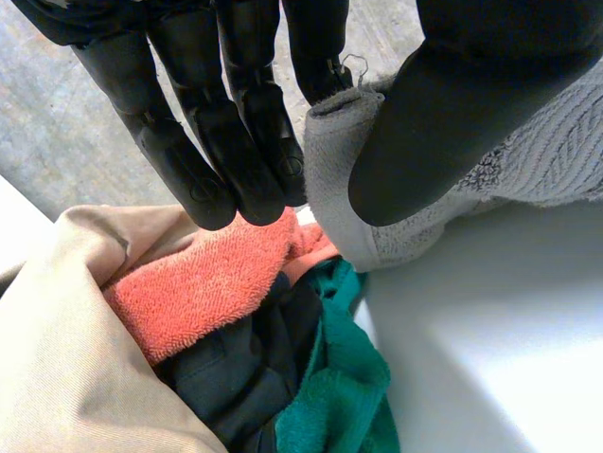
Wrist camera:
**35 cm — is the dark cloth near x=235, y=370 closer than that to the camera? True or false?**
True.

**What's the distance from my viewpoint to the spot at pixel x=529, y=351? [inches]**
8 in.

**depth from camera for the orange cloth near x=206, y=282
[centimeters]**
20 cm.

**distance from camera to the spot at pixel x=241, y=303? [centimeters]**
20 cm.

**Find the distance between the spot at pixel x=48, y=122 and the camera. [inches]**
20 in.

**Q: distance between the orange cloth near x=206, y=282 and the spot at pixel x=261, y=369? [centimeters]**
7 cm.

